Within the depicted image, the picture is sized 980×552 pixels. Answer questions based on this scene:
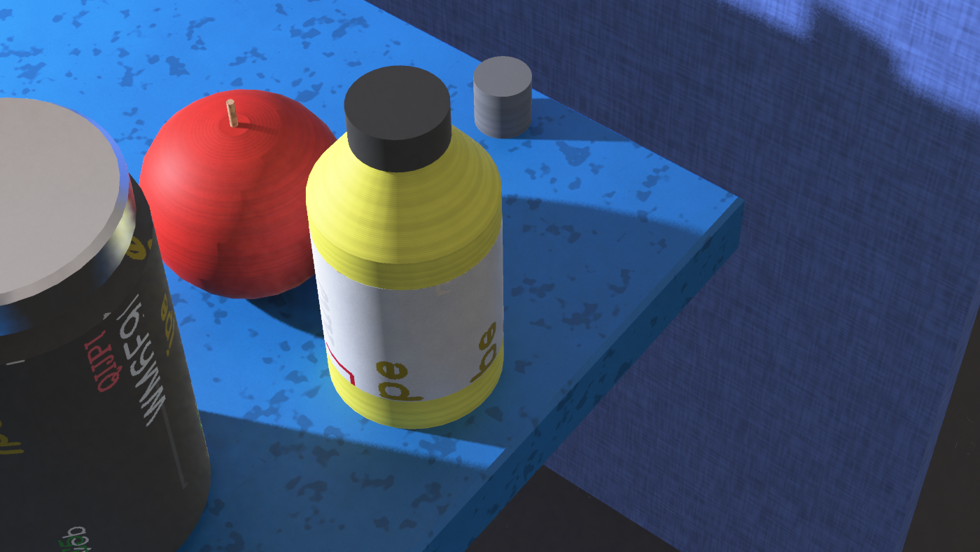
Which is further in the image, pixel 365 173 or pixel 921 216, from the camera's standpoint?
pixel 921 216

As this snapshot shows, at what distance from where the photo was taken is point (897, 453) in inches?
45.86

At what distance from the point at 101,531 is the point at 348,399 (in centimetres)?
10.1

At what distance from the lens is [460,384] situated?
55.6 cm

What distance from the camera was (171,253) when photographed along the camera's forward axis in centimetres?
57.1

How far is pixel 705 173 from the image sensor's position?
110.7cm

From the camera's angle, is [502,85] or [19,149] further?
[502,85]

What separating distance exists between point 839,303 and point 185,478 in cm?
66.3

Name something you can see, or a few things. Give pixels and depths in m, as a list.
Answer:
- cylinder (502,97): 0.635 m

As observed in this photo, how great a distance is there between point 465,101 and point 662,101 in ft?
1.455

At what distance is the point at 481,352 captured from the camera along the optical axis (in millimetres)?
553

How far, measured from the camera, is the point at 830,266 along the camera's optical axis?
108.7 centimetres

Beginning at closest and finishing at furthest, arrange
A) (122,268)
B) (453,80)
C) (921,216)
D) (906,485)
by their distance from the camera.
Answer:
(122,268)
(453,80)
(921,216)
(906,485)

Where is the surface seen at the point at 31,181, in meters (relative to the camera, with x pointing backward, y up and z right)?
(-0.448, 0.024, -0.117)

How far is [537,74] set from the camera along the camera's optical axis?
1153mm

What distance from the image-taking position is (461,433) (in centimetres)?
56.6

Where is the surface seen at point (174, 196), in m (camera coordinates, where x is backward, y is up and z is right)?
(-0.561, 0.025, -0.100)

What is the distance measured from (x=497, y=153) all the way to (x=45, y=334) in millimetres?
245
